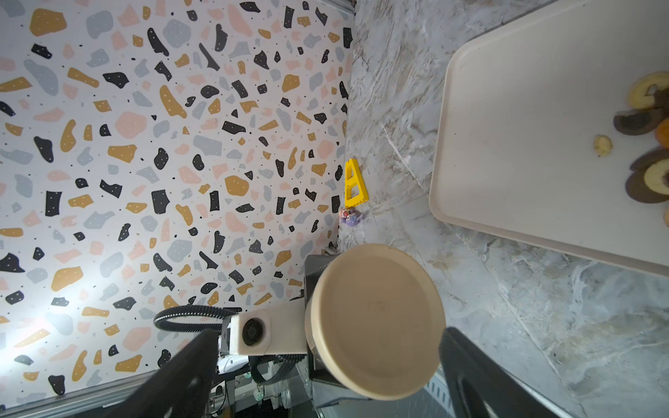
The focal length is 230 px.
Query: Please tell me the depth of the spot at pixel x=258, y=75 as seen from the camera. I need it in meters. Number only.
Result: 0.651
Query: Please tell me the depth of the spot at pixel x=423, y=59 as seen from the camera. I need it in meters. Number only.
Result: 0.457
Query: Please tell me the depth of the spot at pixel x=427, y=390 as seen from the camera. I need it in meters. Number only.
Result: 0.441
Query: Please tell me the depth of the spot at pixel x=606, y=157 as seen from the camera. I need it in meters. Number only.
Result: 0.245
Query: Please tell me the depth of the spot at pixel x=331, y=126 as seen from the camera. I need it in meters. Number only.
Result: 0.769
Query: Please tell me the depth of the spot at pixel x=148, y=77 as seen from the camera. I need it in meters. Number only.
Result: 0.549
